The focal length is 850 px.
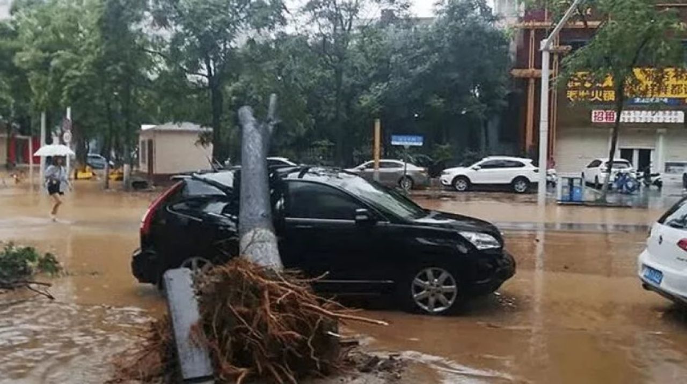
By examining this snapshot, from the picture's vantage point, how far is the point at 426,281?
8648 millimetres

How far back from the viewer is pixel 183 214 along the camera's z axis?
9242mm

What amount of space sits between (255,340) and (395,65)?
35.1m

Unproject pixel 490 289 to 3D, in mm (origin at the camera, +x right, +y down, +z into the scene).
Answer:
(1495, 994, 8633)

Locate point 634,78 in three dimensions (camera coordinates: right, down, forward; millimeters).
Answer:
(9163, -3572, 26766)

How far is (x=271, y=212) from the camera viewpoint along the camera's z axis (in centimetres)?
881

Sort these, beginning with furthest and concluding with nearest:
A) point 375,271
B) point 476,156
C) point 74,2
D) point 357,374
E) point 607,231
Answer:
point 476,156, point 74,2, point 607,231, point 375,271, point 357,374

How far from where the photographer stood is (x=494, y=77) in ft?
130

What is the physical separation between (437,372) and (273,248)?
1744mm

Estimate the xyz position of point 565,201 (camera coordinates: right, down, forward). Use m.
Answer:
(7.06, 0.32, 27.00)

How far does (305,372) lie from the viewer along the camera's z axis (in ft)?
19.7

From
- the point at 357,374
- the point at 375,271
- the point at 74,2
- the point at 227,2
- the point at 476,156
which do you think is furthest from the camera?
the point at 476,156

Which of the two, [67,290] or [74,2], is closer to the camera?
[67,290]

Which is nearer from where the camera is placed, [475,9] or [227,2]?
[227,2]

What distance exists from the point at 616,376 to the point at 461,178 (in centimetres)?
2848

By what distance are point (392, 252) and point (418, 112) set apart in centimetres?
3249

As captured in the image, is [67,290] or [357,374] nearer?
[357,374]

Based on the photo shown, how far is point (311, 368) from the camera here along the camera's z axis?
600 cm

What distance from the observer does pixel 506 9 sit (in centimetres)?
4894

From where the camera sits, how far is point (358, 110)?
41062 mm

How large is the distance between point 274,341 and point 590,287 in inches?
237

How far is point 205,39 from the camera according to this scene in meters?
28.8

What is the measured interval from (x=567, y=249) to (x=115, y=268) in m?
7.61
